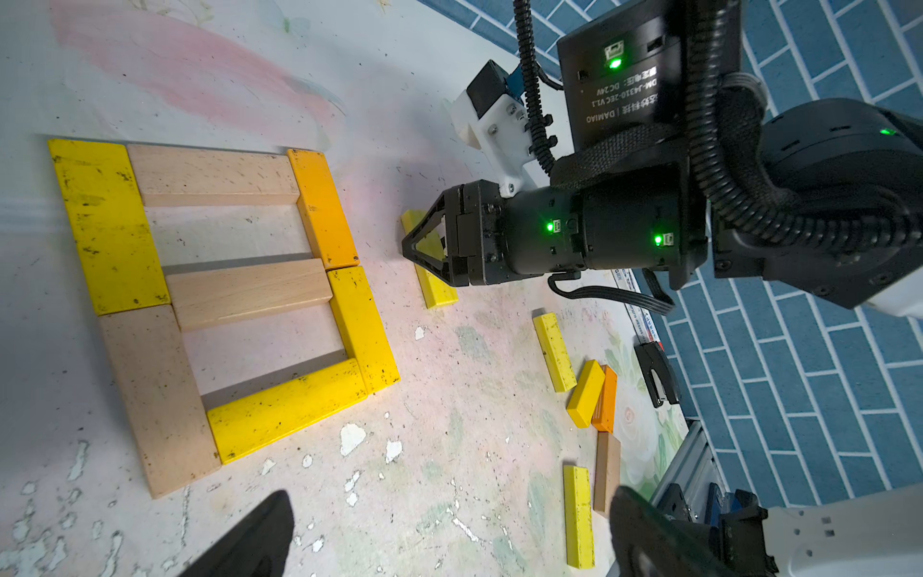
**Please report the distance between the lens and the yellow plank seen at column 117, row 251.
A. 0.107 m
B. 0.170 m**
B.

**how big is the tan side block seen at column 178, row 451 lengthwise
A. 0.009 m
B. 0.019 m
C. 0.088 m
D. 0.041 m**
C.

